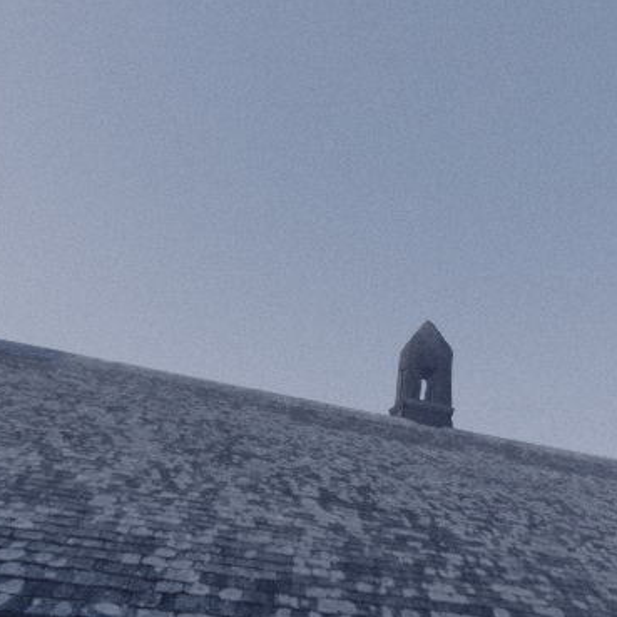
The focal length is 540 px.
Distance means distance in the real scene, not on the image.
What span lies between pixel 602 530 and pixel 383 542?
22.2 feet

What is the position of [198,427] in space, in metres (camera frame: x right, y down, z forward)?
(-2.72, 3.16, 14.28)

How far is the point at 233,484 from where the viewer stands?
12.0 m

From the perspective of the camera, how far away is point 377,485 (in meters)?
13.3

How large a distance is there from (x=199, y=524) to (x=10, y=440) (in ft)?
14.8

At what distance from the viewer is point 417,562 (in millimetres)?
10588

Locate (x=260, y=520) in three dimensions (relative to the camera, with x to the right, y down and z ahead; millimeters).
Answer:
(-894, 4363, 10956)

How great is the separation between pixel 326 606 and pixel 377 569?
147cm

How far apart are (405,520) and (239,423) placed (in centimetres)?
532

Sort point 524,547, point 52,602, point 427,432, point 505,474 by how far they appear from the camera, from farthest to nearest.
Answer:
1. point 427,432
2. point 505,474
3. point 524,547
4. point 52,602

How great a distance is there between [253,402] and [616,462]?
12.9 metres

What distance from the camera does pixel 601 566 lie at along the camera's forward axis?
11731mm

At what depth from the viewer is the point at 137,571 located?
9.20 m

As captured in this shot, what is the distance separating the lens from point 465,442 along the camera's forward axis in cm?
1699

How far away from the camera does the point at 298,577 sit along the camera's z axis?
9.64 m

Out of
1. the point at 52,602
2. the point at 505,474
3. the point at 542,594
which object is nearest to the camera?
the point at 52,602

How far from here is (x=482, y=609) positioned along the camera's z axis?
9.63 meters

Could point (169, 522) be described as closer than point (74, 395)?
Yes

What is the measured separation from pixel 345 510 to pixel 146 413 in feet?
19.1

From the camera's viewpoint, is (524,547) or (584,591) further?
(524,547)

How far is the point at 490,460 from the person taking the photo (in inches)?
643

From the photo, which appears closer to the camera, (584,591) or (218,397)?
(584,591)

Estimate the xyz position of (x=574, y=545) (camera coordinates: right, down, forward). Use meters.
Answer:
(6.64, 5.98, 12.37)
